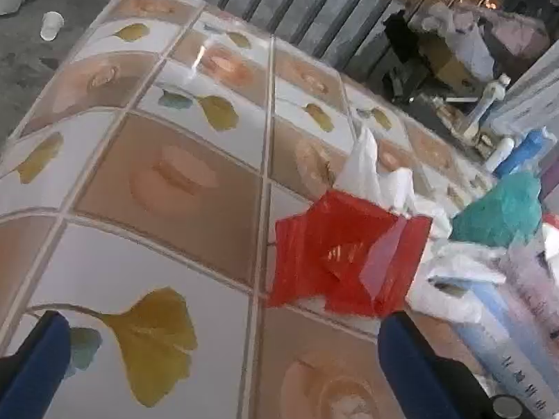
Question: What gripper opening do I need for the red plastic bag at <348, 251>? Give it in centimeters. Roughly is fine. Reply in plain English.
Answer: Around 6 centimetres across.

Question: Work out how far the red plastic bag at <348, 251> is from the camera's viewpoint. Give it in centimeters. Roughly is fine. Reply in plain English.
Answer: Estimated at 22 centimetres.

